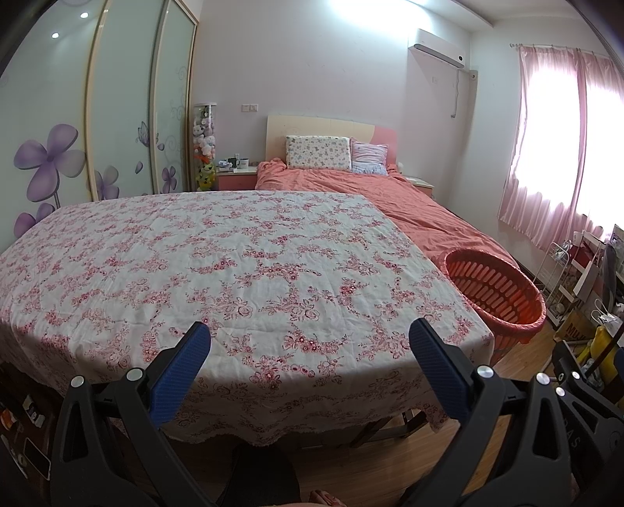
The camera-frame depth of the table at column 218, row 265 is 34.4 centimeters.
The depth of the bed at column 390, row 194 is 186.3 centimeters.
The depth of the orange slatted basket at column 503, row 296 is 46.4 centimeters.
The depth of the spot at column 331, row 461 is 63.2 centimeters.
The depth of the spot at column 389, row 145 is 256.3 centimeters.
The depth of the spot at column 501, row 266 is 46.8 centimeters.
